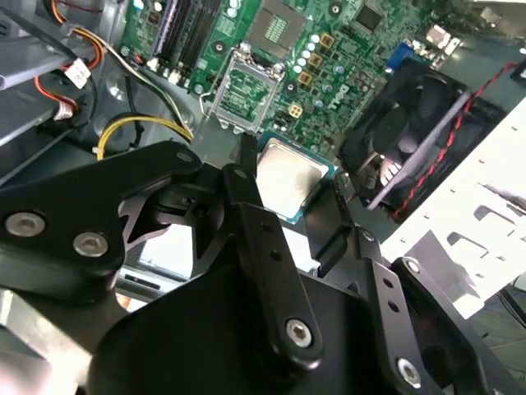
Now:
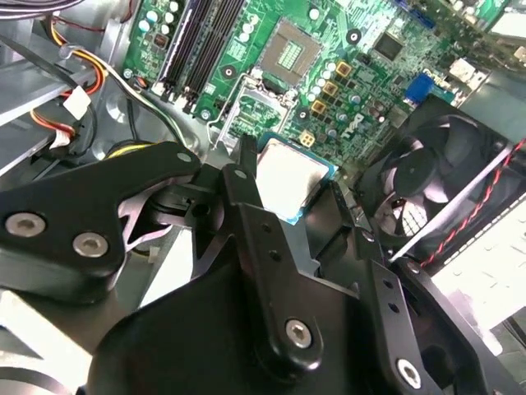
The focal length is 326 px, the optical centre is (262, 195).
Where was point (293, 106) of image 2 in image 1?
[281, 79]
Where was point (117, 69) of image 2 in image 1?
[115, 47]
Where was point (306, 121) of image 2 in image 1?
[294, 93]
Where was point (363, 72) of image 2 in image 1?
[346, 44]
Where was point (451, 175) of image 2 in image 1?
[422, 128]
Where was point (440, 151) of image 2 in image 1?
[414, 108]
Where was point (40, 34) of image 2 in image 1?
[43, 14]
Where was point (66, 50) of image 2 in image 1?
[67, 28]
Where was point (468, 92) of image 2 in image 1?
[445, 57]
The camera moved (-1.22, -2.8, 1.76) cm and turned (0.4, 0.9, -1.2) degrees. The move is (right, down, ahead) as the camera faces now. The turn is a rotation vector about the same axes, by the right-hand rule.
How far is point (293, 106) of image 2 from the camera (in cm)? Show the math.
Match in image 1: (281, 79)
Lens distortion: small
Without the rotation = (281, 79) rotated by (-0.4, -0.9, 1.2) degrees = (278, 82)
Parallax in y = 82 − 106 = -24 px
Pixels from centre = 82 − 195 = -113 px
Depth = (focal length × move down − pixels from centre × move ahead) ÷ parallax = (326 × (-2.8) − (-113) × 1.76) ÷ (-24) = (-912.8 − (-198.88)) ÷ (-24) = -713.92 ÷ (-24) = 29.7 cm
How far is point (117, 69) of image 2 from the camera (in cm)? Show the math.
Match in image 1: (115, 47)
Lens distortion: small
Without the rotation = (115, 47) rotated by (-0.4, -0.9, 1.2) degrees = (112, 46)
Parallax in y = 46 − 69 = -23 px
Pixels from centre = 46 − 195 = -149 px
Depth = (focal length × move down − pixels from centre × move ahead) ÷ parallax = (326 × (-2.8) − (-149) × 1.76) ÷ (-23) = (-912.8 − (-262.24)) ÷ (-23) = -650.56 ÷ (-23) = 28.3 cm
